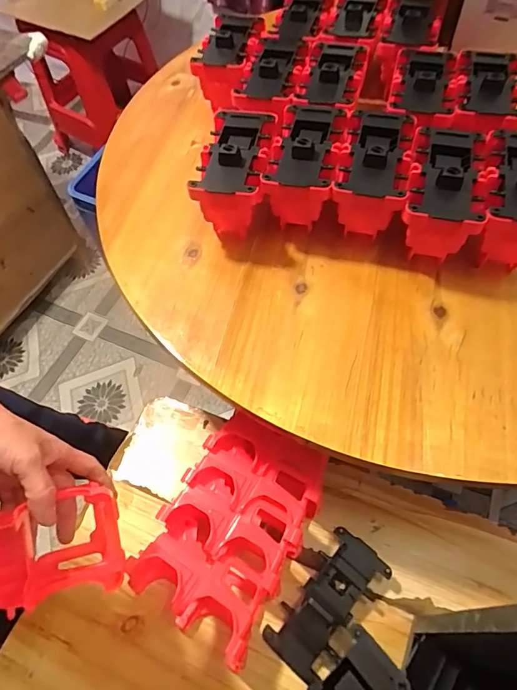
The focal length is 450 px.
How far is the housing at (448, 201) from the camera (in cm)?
52.5
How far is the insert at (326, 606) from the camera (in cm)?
49.4
